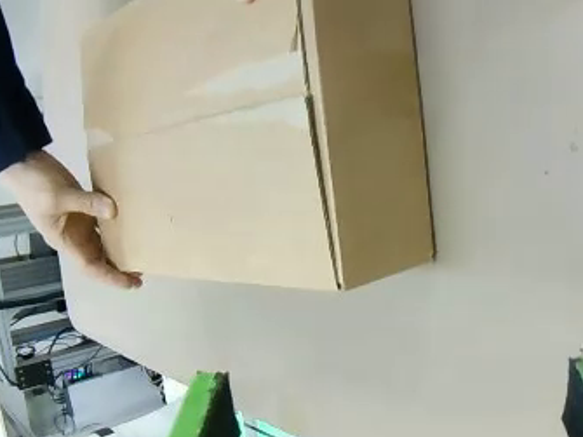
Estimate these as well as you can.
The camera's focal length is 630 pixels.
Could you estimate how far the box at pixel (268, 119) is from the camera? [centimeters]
41 centimeters
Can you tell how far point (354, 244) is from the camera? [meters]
0.40 meters
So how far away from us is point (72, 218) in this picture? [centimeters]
62 centimeters
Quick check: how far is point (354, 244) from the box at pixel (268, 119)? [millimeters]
98 millimeters
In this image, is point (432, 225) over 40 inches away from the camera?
nope
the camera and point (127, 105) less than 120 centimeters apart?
yep
